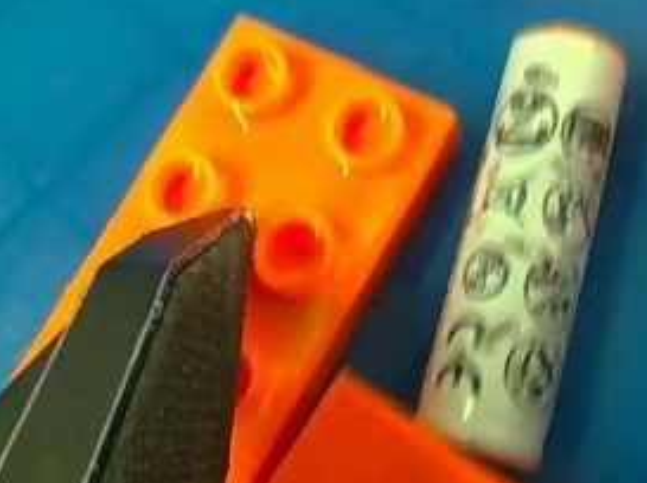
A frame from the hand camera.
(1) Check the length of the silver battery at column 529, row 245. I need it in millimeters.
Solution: 48 mm
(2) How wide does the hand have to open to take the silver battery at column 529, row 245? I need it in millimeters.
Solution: 14 mm
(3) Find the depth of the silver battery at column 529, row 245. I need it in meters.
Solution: 0.101 m
